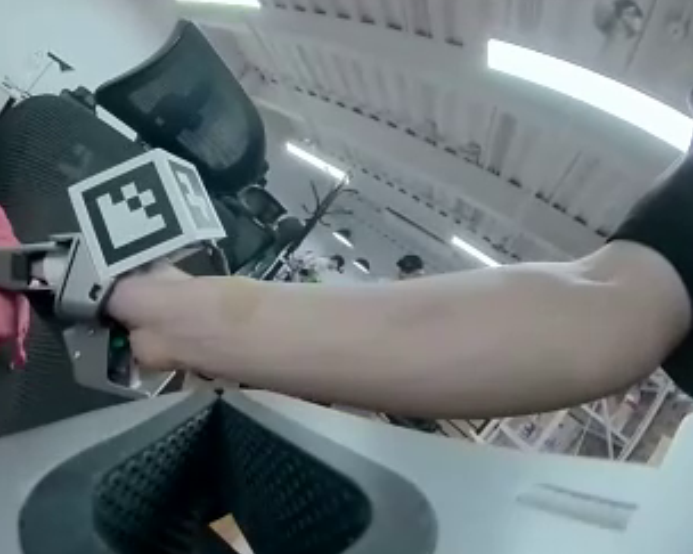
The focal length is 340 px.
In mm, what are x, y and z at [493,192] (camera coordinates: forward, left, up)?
(3751, -1582, 837)

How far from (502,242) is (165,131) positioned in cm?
481.4

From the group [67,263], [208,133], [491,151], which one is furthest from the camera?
[491,151]

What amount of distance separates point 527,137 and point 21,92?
4651mm

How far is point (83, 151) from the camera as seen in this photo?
0.928 feet

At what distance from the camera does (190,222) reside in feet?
0.596

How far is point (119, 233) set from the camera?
0.165m

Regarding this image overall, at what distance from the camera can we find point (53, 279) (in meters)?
0.166

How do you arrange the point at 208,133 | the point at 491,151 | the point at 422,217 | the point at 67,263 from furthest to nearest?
the point at 422,217
the point at 491,151
the point at 208,133
the point at 67,263

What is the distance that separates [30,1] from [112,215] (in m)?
3.808

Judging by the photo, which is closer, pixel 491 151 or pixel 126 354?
pixel 126 354

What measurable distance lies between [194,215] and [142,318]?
2.78 inches

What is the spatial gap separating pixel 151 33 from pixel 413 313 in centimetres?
437.8

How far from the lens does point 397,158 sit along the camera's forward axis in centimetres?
401.9

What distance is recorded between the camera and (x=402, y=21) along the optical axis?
239.6cm

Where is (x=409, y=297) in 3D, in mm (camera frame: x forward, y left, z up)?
(214, -37, -12)

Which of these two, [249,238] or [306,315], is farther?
[249,238]

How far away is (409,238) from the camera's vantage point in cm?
502.4

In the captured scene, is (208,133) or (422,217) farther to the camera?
(422,217)

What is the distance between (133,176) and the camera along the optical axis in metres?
0.168

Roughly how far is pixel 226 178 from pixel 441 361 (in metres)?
0.488

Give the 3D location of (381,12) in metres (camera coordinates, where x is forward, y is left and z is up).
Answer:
(2.394, -0.430, 2.040)

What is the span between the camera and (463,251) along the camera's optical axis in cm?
482.9
